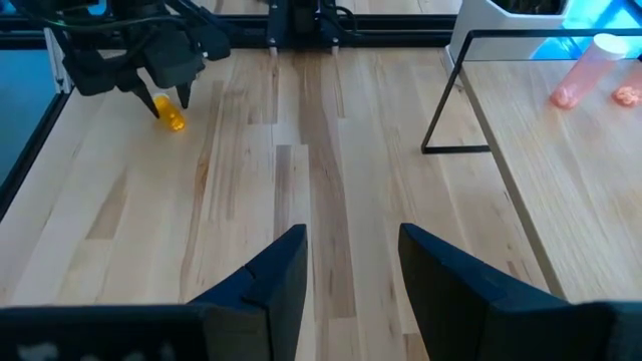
If y increases upward from the bottom of the image, is the y of the pink bottle near (607, 50) minus the y of the yellow bottle near (173, 118) positive or negative? Format: JSON
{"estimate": "positive"}
Reading the image from its right edge, does the yellow bottle near (173, 118) come later than the pink bottle near (607, 50)? Format: JSON
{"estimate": "yes"}
In a left-right mirrored copy of this photo, which side shows the yellow bottle near (173, 118), right or left? Format: JSON
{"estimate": "right"}
If you guide a person facing the camera toward the pink bottle near (607, 50) by clock directions, with 12 straight ahead, is it closer to 9 o'clock or 3 o'clock? Format: JSON
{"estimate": "9 o'clock"}
Is the claim 'the yellow bottle near (173, 118) is nearer the camera than the pink bottle near (607, 50)' true? Format: JSON
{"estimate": "no"}
